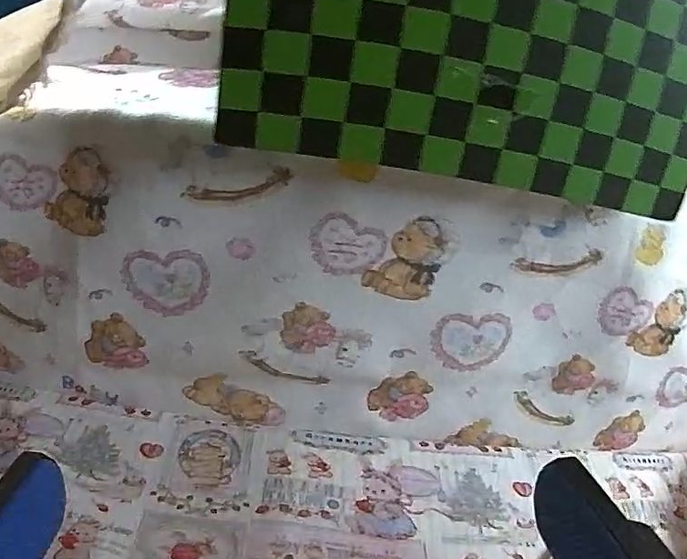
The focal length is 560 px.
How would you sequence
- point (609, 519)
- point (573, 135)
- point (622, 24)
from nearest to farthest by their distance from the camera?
1. point (609, 519)
2. point (622, 24)
3. point (573, 135)

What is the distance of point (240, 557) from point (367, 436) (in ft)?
0.303

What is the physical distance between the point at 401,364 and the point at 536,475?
94 mm

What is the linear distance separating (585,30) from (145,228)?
17.3cm

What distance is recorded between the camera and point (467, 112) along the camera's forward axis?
0.168 meters

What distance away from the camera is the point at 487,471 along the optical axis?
254mm

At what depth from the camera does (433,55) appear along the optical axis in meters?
0.158

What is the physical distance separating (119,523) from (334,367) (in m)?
0.113

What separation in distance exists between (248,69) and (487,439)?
0.690ft

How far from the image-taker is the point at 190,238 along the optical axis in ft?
0.689

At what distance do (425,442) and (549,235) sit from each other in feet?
0.385

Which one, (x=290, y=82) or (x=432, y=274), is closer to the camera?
(x=290, y=82)

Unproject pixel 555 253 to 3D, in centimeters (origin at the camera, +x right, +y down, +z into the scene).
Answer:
(8.7, -1.1, 21.9)

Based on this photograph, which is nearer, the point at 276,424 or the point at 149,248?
the point at 149,248

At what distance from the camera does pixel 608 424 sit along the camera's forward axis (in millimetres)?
271

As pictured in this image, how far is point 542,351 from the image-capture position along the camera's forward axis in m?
0.245

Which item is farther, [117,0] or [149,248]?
[117,0]

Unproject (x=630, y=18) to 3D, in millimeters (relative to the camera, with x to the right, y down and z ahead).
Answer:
(94, -83, 149)

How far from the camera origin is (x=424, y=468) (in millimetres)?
251

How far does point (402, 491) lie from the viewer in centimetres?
23.6

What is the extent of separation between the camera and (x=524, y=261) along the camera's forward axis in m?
0.221

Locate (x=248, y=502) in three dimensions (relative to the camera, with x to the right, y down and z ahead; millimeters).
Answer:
(-38, 92, 215)

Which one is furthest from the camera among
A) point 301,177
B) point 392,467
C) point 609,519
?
point 392,467
